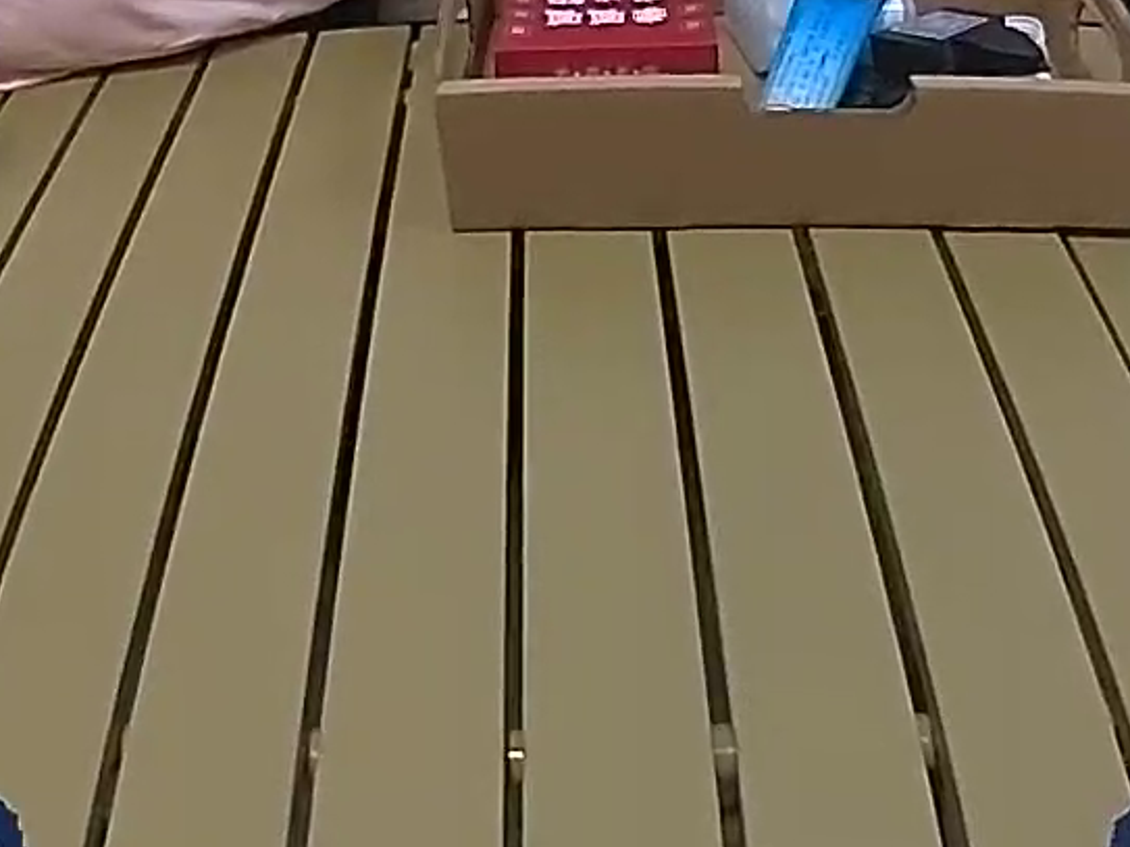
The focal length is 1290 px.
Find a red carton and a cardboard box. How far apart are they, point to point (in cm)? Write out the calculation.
Red carton: pixel (565, 15), depth ≈ 58.6 cm
Cardboard box: pixel (1072, 146), depth ≈ 47.2 cm
Difference across the image ≈ 21.7 cm
Depth difference = 58.6 − 47.2 = 11.4 cm
Distance = √(difference across the image² + depth difference²) = √(21.7² + 11.4²) = 24.5 cm
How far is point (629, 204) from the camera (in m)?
0.500
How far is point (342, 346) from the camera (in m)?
0.466
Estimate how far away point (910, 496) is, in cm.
40.0
